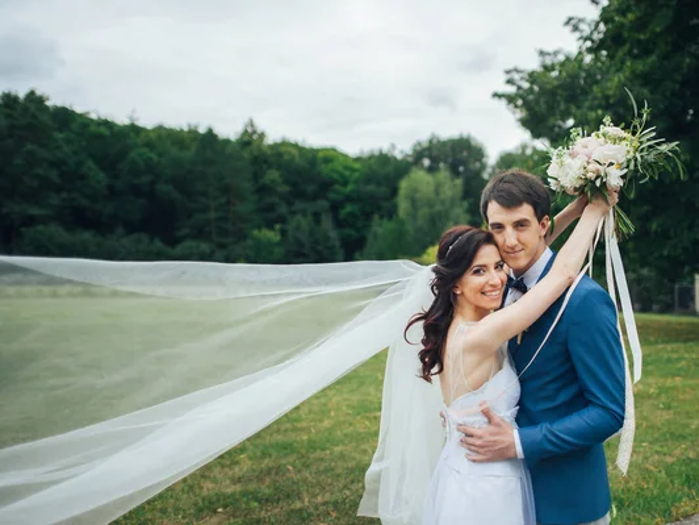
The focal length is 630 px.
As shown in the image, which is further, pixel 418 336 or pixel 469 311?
pixel 418 336

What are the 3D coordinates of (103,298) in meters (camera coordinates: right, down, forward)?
(-1.92, 0.28, 4.89)

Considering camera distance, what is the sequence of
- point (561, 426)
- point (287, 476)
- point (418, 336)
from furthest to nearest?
point (287, 476)
point (418, 336)
point (561, 426)

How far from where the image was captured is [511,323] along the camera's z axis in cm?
280

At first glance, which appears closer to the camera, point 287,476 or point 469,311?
point 469,311

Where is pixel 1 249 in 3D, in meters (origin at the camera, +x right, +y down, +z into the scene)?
(-28.98, -1.09, 52.41)

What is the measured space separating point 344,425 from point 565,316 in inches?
269

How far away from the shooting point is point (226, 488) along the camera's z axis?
21.7 ft

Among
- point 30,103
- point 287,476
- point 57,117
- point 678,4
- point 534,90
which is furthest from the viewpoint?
point 57,117

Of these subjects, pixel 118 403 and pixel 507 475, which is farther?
pixel 118 403

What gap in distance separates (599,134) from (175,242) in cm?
7833

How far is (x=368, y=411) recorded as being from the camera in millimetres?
10100

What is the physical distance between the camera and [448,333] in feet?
10.5

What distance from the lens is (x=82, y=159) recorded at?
230ft

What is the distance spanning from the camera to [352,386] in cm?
1248

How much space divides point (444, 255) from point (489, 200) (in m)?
0.35

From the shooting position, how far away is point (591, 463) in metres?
2.94

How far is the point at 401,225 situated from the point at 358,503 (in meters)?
69.2

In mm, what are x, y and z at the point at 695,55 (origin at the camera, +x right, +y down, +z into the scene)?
(10068, -5996, 18176)

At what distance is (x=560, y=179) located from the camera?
317 cm

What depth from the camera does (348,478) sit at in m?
6.85

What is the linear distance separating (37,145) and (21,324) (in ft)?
214

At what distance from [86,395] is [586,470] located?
382 centimetres
